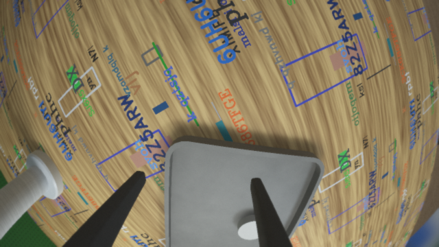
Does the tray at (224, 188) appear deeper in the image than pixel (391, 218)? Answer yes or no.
No.
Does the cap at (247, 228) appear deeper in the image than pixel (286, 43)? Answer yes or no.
Yes.
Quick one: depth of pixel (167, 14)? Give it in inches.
About 6.2 in.
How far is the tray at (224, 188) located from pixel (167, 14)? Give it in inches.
About 8.0 in.
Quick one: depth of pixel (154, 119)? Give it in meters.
About 0.190 m.
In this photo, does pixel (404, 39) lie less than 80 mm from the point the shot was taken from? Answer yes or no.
No.
